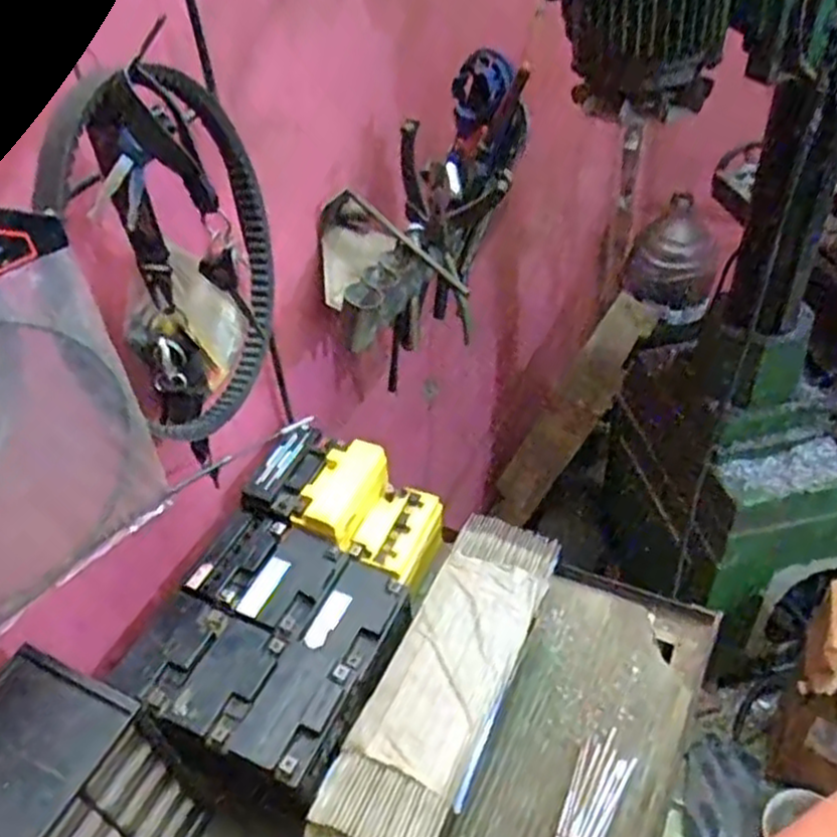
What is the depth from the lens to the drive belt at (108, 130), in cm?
60.8
